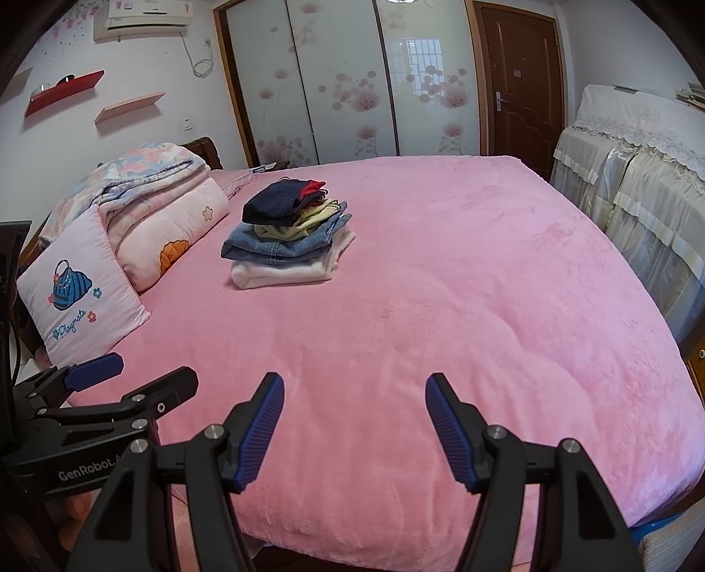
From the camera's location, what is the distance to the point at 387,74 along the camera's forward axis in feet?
5.570

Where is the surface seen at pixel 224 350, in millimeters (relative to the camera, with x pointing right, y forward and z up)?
(-248, 482, -122)

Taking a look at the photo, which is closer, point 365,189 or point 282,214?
point 282,214

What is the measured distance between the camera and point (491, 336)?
414 millimetres

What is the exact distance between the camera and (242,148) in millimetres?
2269

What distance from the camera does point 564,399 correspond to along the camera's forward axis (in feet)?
0.947

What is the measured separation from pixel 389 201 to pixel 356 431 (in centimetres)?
81.1

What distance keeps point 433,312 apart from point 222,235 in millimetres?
844

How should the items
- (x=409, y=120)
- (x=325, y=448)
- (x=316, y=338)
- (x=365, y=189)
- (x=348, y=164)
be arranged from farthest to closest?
(x=409, y=120) > (x=348, y=164) > (x=365, y=189) > (x=316, y=338) > (x=325, y=448)

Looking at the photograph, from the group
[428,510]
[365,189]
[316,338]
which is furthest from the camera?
[365,189]

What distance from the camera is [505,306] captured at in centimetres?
46.2

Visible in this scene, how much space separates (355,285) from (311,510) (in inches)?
17.22

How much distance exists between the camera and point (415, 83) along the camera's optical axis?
1.704m

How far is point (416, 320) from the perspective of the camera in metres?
0.471

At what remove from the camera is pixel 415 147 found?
2049 mm

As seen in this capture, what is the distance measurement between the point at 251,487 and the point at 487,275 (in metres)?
0.576

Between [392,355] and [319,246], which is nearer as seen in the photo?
[392,355]

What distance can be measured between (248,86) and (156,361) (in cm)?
253.2

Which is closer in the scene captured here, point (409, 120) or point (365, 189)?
point (365, 189)

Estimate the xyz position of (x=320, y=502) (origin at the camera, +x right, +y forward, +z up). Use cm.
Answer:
(-3.9, 25.2, -25.4)

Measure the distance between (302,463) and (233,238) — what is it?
0.513m

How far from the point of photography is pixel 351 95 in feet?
6.146

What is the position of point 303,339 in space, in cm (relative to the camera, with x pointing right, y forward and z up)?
(-8.7, 48.1, -9.5)
